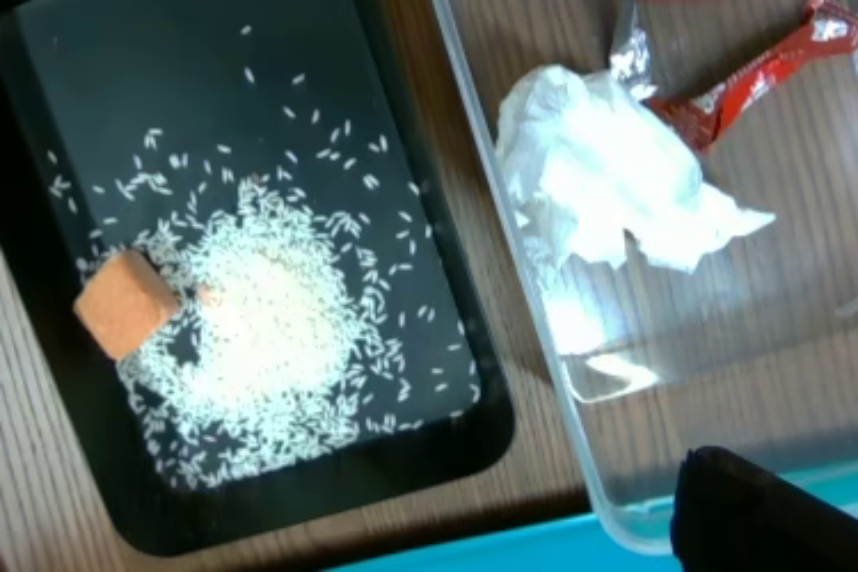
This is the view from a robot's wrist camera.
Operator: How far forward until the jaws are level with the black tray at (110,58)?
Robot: around 265 millimetres
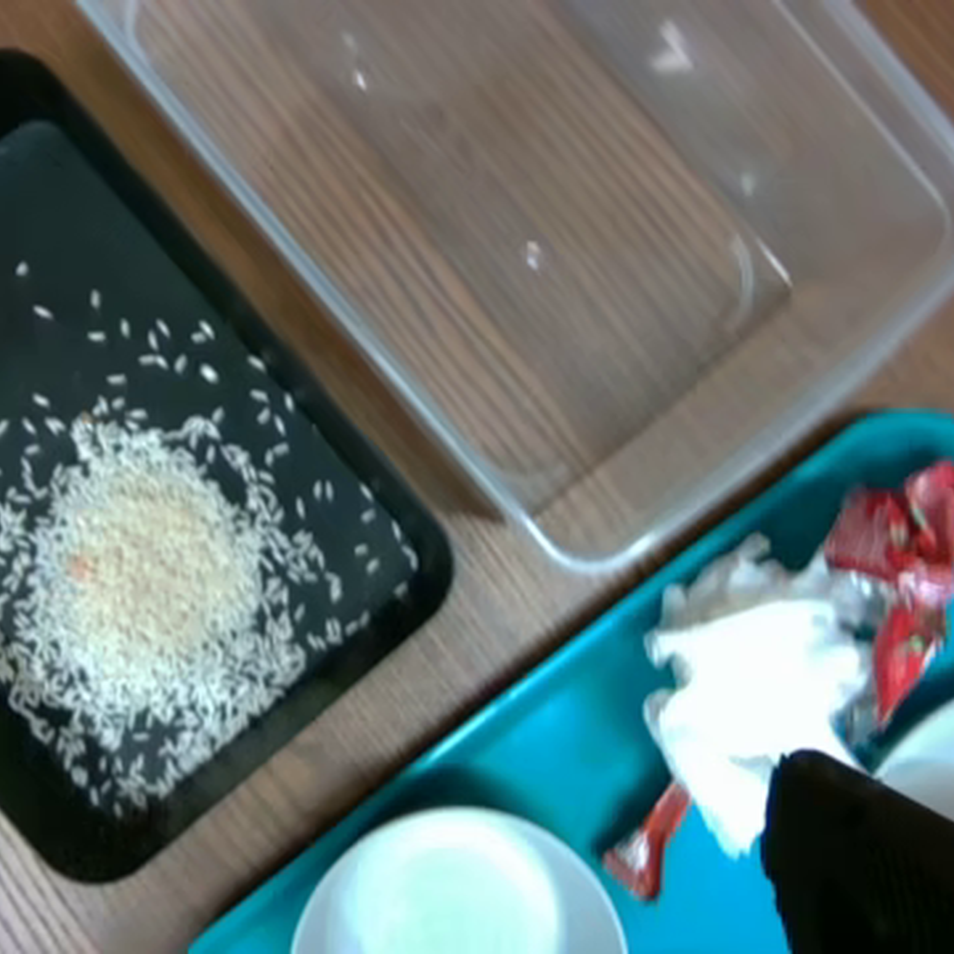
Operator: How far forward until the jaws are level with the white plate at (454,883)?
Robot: around 165 millimetres
